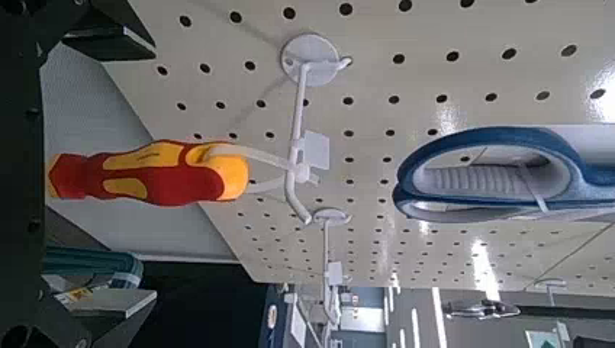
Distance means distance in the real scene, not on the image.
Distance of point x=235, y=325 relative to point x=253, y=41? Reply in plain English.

Approximately 157.8 centimetres.

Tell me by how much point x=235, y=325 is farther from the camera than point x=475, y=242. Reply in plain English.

116.2 centimetres, approximately.

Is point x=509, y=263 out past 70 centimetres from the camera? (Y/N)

N

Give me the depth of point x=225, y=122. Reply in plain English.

Depth: 22.8 centimetres.

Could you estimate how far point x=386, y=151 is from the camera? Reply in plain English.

Looks like 23.7 centimetres.

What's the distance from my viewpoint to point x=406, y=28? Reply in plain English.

About 16.2 centimetres.

